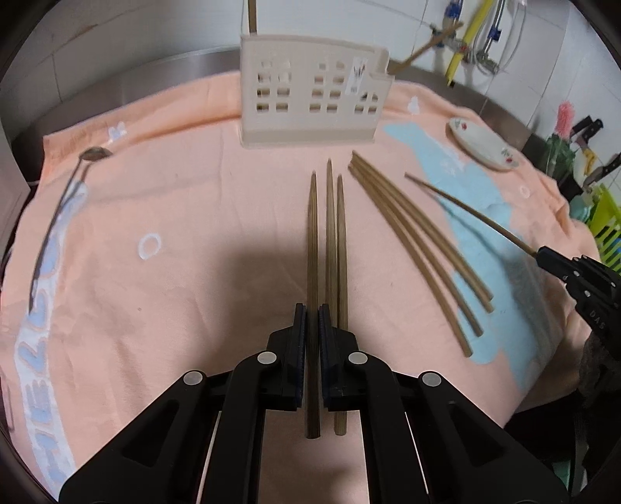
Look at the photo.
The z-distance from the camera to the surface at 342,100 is 0.249 m.
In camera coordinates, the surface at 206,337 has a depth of 0.142 m.
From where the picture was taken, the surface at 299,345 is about 0.085 m away.
